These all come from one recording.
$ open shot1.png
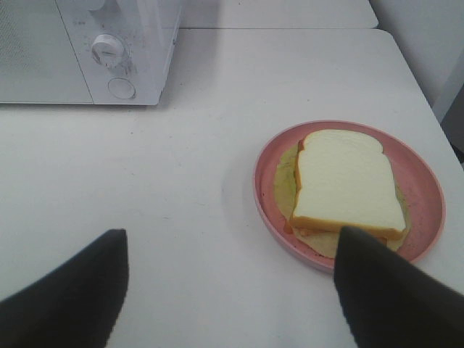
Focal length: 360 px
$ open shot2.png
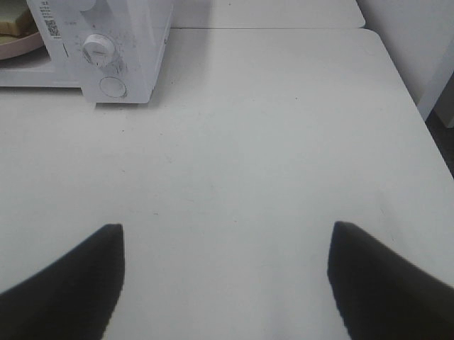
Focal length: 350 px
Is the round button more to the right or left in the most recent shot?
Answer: left
